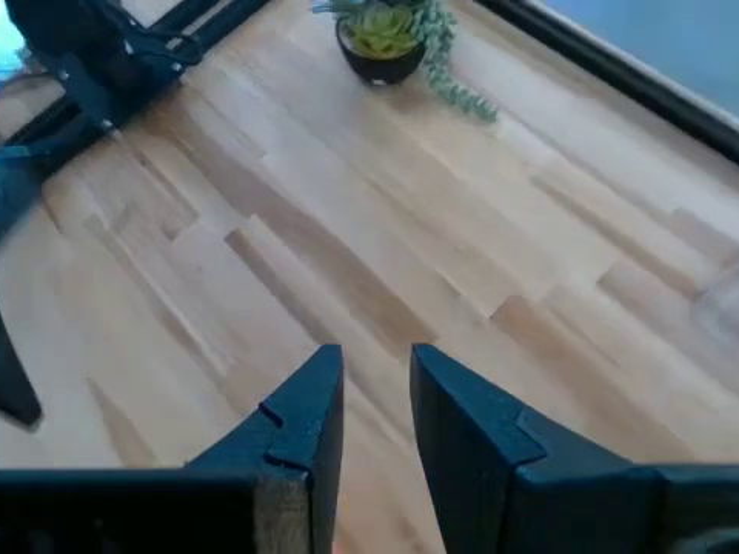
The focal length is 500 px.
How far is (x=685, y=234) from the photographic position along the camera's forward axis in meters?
0.481

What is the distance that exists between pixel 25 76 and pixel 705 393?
33.27 inches

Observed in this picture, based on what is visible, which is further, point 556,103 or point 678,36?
point 678,36

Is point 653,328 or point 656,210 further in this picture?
point 656,210

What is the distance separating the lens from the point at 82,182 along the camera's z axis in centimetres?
56.9

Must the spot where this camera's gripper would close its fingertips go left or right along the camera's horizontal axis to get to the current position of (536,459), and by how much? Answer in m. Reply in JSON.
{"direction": "right", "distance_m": 0.017}

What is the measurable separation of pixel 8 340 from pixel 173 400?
274 millimetres

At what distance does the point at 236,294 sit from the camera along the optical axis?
503 mm

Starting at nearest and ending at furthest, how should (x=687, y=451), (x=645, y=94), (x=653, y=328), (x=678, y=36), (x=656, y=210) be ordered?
(x=687, y=451), (x=653, y=328), (x=656, y=210), (x=645, y=94), (x=678, y=36)

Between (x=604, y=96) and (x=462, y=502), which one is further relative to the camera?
(x=604, y=96)

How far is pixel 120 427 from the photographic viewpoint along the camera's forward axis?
18.42 inches

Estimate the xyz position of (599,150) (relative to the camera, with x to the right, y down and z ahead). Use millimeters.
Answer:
(229, -127, 518)

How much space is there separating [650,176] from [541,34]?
0.199 m

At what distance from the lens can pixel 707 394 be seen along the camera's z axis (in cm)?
43.5

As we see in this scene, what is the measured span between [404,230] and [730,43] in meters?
1.578

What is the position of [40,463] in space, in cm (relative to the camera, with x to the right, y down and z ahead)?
(-32.0, 18.2, 46.2)

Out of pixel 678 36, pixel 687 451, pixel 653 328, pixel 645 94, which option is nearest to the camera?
pixel 687 451

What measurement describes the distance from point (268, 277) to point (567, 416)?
303 mm

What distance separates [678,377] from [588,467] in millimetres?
453

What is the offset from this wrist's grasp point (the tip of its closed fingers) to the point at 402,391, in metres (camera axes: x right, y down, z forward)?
(0.026, 0.085, 0.348)

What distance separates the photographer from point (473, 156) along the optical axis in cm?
52.9

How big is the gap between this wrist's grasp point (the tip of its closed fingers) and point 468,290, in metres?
0.384

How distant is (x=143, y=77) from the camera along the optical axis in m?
0.575

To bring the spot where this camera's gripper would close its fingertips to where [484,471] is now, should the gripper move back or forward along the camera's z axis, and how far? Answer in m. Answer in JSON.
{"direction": "back", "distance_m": 0.042}

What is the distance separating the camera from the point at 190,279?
513mm

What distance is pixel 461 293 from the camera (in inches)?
18.99

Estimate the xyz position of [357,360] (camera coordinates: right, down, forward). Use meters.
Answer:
(-0.012, 0.078, 0.470)
